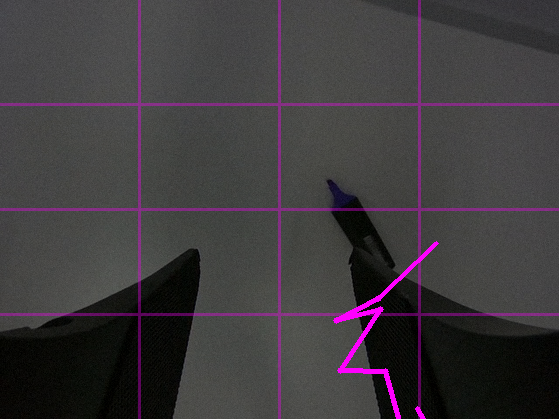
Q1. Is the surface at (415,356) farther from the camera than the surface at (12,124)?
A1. No.

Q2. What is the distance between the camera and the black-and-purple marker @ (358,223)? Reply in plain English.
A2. Looks like 12.2 inches.

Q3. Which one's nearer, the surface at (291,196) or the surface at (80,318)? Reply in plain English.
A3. The surface at (80,318), it seems.

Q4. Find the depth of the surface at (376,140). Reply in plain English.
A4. It's roughly 13.2 inches from the lens.

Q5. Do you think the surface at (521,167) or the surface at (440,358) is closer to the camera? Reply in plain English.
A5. Should be the surface at (440,358).

